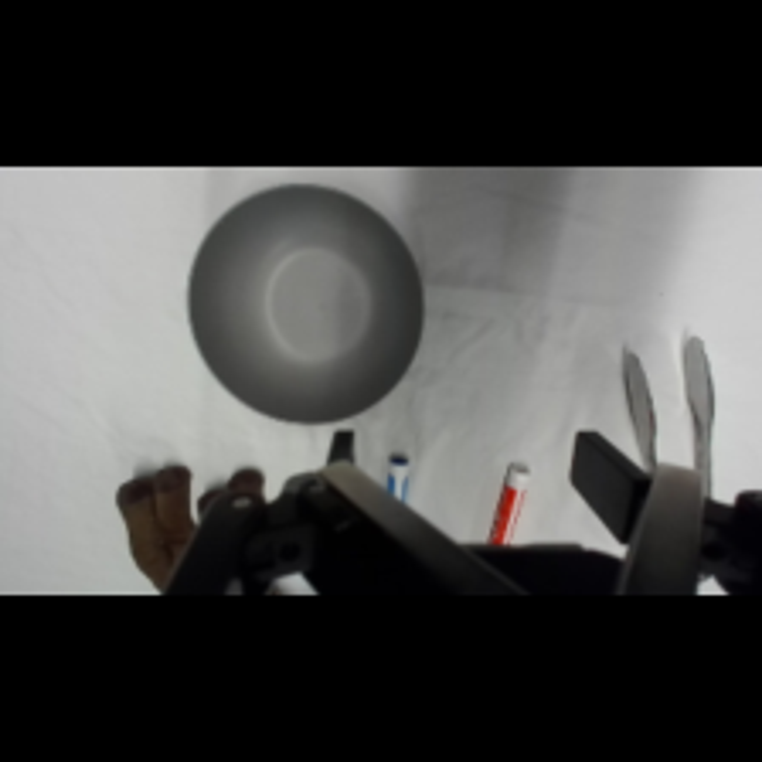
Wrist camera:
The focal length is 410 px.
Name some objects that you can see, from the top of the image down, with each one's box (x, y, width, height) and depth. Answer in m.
- gray bowl: [190, 187, 232, 235], 0.355 m
- silver butter knife: [684, 337, 30, 160], 0.366 m
- silver butter knife: [626, 350, 31, 123], 0.370 m
- blue marker: [388, 456, 20, 47], 0.382 m
- red marker: [490, 463, 41, 85], 0.384 m

